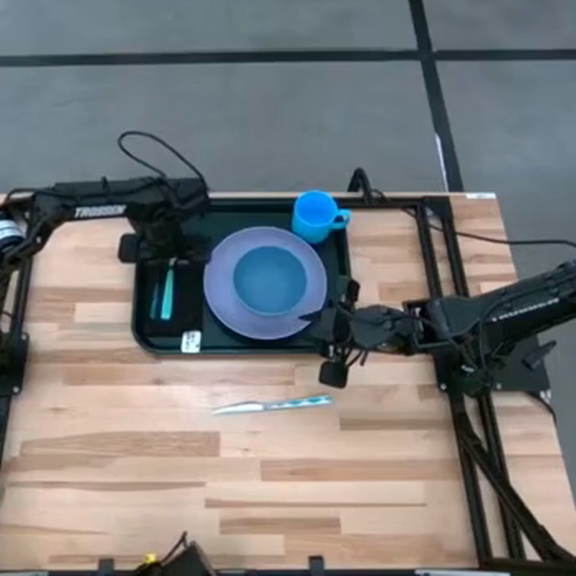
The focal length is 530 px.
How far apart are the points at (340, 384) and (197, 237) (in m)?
0.39
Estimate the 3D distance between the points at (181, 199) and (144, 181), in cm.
8.3
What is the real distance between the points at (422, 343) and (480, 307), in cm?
9.5
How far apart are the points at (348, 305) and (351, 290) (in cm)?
2.8
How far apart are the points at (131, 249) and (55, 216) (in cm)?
30.0
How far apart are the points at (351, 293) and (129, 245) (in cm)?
44.1
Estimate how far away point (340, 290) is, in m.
0.88
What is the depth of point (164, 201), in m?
0.87
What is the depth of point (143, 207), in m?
0.86
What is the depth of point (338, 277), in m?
0.89
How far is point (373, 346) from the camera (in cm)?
83.4
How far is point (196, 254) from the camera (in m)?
1.02
